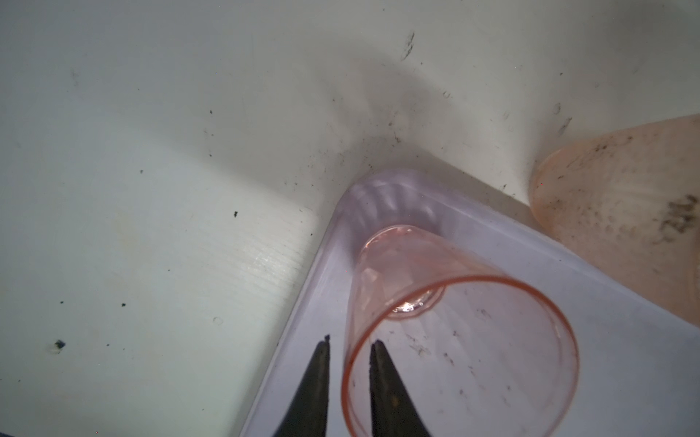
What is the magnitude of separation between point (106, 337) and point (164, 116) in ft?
0.443

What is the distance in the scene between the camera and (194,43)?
0.395ft

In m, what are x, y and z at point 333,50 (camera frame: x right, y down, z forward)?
(-0.008, -0.076, 0.124)

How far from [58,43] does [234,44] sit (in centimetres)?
8.4

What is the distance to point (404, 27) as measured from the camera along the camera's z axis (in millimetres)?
122

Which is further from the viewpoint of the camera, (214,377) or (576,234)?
(214,377)

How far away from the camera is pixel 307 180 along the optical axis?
137mm

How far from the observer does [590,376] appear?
173 mm

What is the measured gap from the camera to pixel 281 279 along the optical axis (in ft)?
0.492

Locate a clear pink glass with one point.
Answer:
(455, 333)

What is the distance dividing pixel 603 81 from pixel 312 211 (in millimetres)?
170

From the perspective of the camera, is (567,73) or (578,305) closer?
(567,73)

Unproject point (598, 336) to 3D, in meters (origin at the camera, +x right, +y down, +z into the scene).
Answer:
(0.168, 0.078, 0.165)

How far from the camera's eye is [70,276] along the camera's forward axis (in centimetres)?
14.4

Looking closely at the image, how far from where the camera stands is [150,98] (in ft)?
0.411

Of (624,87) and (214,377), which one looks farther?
(214,377)

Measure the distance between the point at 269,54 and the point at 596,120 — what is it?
17.9cm

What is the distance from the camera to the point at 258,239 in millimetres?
144
